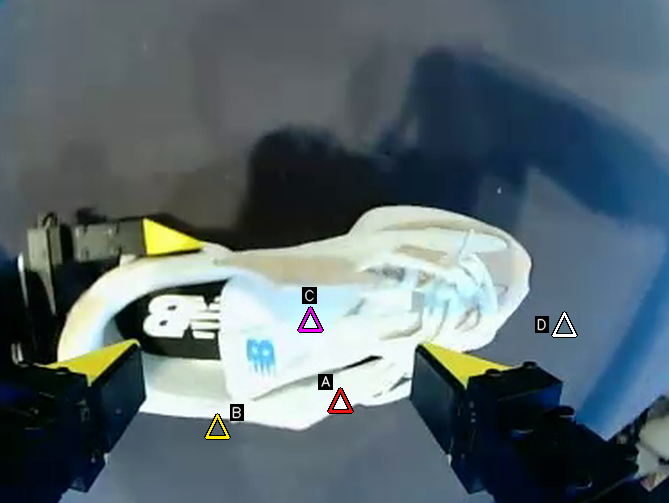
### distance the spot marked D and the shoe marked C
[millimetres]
292 mm or so.

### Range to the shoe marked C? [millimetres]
167 mm, roughly.

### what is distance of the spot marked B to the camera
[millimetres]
Roughly 271 mm from the viewpoint.

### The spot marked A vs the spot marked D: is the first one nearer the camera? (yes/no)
Yes

